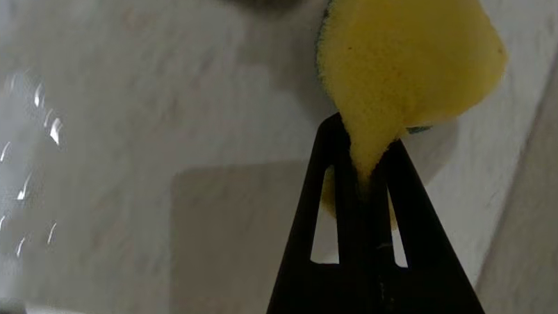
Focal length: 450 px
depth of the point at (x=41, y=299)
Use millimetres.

133

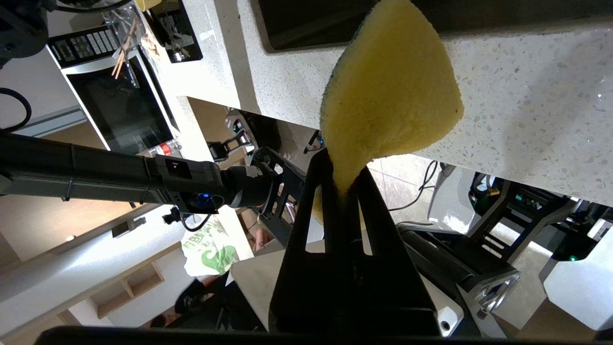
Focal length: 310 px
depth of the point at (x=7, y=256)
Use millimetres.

2533

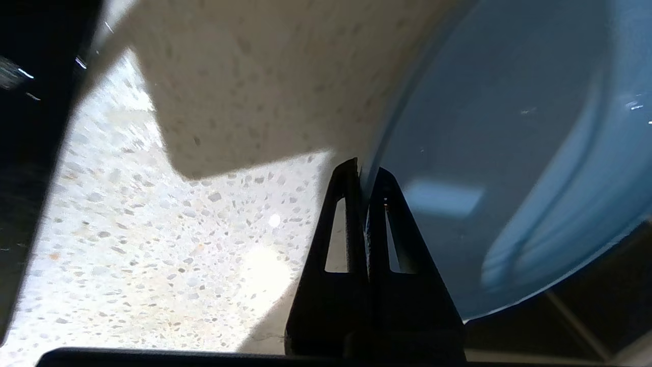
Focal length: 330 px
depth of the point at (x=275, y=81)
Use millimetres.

116

